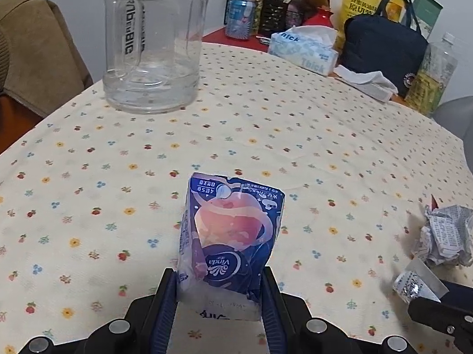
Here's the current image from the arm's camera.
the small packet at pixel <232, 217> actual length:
7.1 cm
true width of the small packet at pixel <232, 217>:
4.2 cm
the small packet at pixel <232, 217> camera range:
12.9 cm
